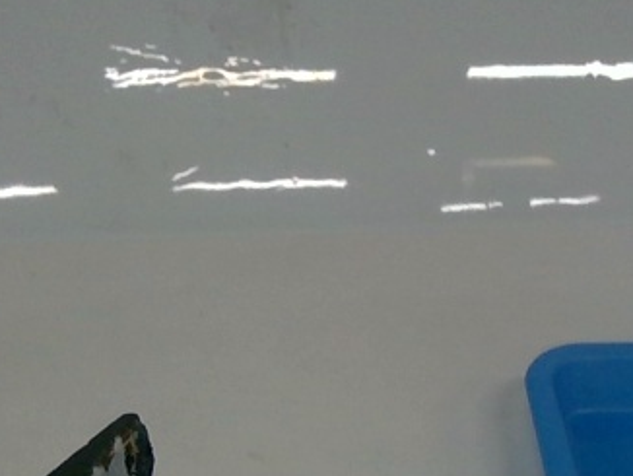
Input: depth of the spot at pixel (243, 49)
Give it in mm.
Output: 628
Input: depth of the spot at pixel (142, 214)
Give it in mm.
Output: 649
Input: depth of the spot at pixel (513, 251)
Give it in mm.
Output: 582
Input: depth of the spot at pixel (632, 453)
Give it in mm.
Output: 378
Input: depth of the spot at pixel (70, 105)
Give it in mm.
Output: 641
